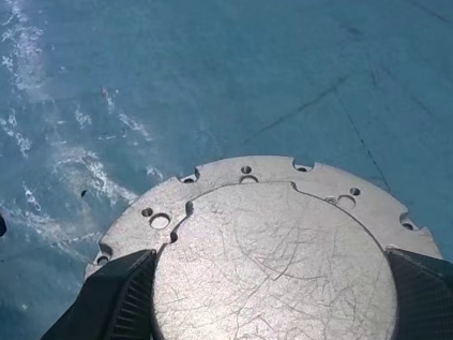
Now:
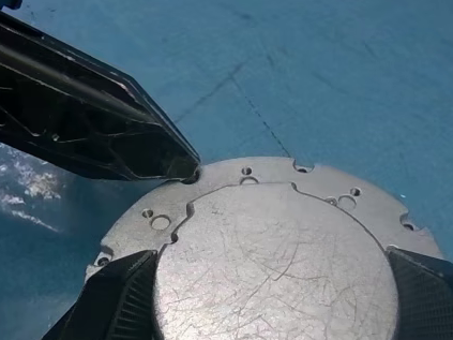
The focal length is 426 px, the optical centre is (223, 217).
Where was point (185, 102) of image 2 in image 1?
[288, 105]
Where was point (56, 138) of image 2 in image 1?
moved
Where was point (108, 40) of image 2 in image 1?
[219, 31]
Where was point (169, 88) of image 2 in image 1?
[274, 89]
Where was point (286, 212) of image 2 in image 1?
moved
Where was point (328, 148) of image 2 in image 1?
[421, 176]
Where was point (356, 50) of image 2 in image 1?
out of view
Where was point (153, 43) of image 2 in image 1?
[262, 42]
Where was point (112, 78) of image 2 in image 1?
moved
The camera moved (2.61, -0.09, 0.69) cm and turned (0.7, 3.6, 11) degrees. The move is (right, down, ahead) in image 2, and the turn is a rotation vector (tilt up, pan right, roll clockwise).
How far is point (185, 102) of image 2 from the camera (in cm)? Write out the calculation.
In image 1: (288, 105)
Lens distortion: small
With the camera's turn undone = (288, 105) rotated by (-0.7, -3.6, -11) degrees = (239, 103)
Parallax in x = 239 - 185 = 54 px
Pixels from centre = 239 - 223 = 16 px
Depth = (focal length * move right - pixels from centre * move ahead) / parallax = (426 * 2.61 - 16 * 0.69) / 54 = (1111.86 - 11.04) / 54 = 1100.82 / 54 = 20.4 cm
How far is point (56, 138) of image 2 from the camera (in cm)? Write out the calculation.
In image 1: it moved, so can't triangulate
Depth by eye ≈ 11.1 cm
